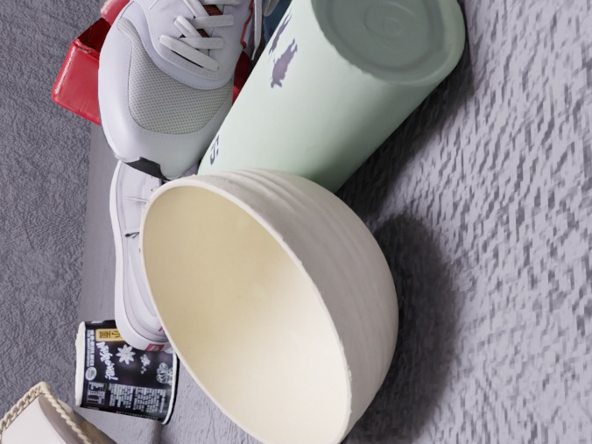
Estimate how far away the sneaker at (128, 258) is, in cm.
83.1
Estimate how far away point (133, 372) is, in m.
0.919
